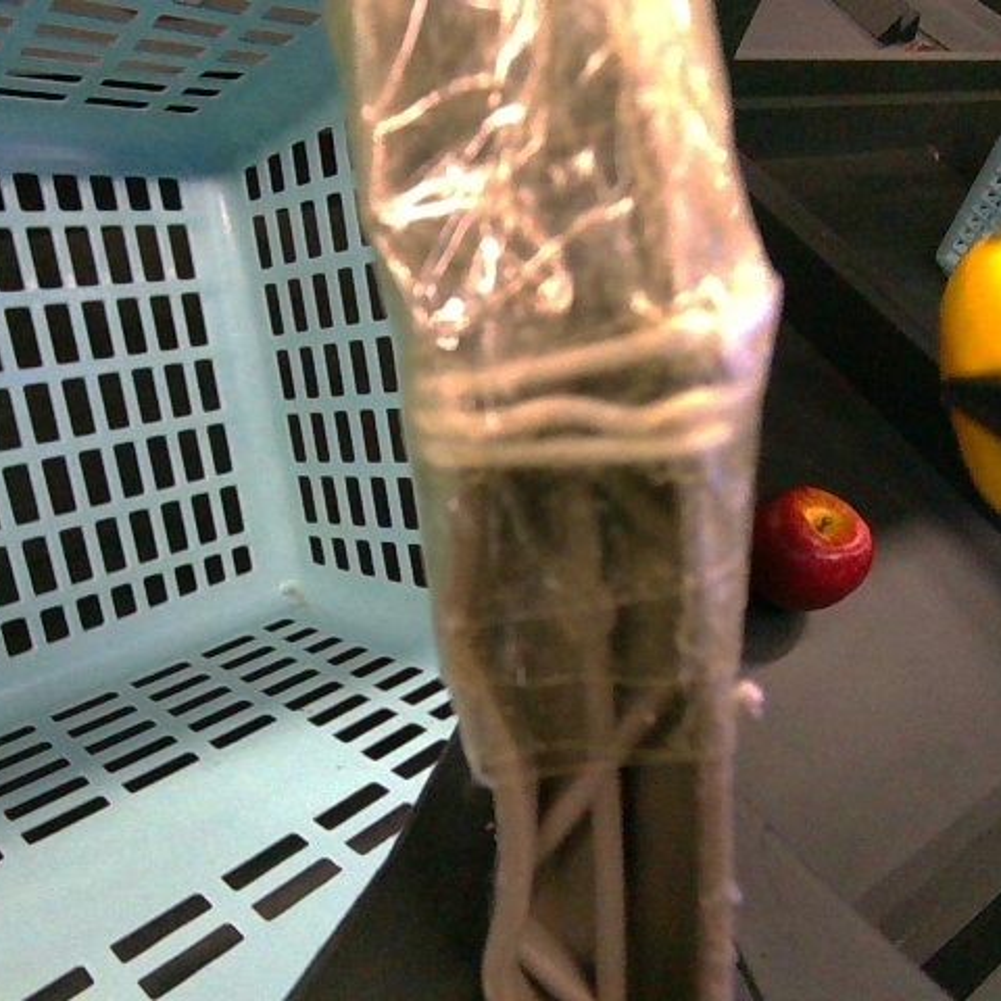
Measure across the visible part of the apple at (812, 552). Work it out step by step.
Actual size ≈ 8.8 cm
Edges: (812, 486), (812, 609)
Size in pixels = 609 - 486 = 123 px
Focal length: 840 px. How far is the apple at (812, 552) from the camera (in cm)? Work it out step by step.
Depth = focal length · actual size / size in pixels = 840 · 8.8 / 123 = 60.1 cm
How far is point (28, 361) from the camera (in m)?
0.28
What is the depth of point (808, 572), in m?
0.55
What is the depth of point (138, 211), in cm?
30.2
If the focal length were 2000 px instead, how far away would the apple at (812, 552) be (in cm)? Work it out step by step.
Depth = focal length · actual size / size in pixels = 2000 · 8.8 / 123 = 143.1 cm
